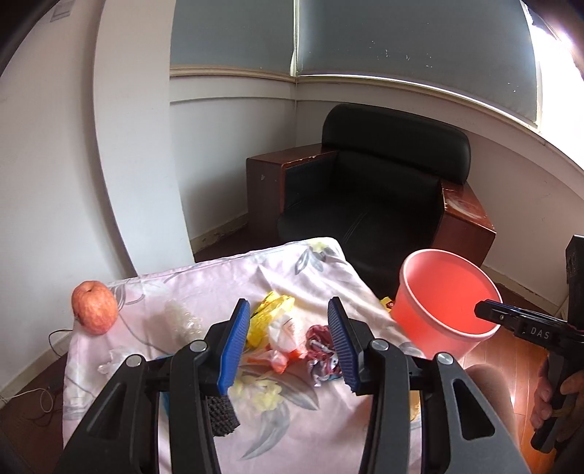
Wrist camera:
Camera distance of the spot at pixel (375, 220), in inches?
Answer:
approx. 32.6in
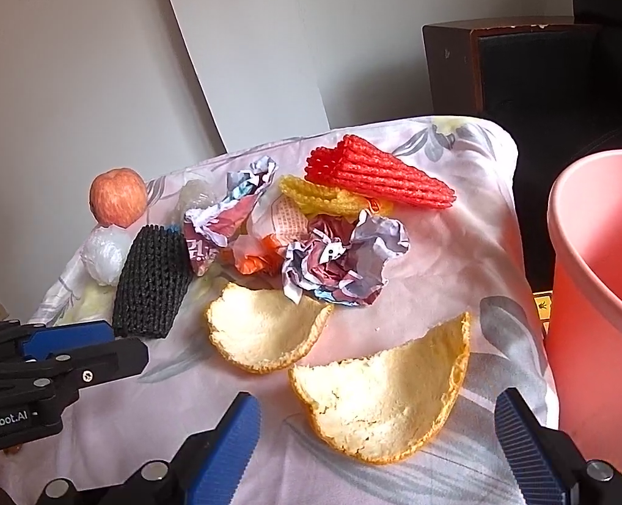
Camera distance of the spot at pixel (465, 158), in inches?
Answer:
approx. 12.6in
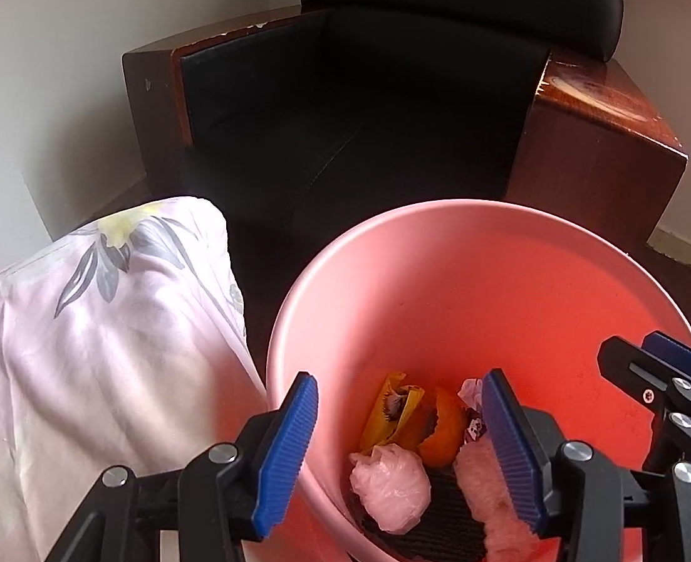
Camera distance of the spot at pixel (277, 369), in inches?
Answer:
approx. 5.9in
